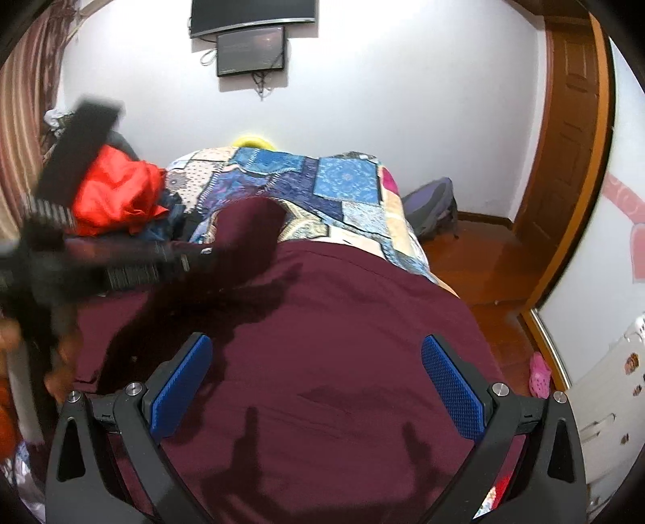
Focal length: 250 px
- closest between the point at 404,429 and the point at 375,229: The point at 404,429.
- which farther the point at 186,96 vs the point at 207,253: The point at 186,96.
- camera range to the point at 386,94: 1.16 metres.
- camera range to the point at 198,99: 1.14 metres.
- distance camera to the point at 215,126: 1.27 metres.
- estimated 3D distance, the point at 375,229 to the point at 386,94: 1.12 metres.
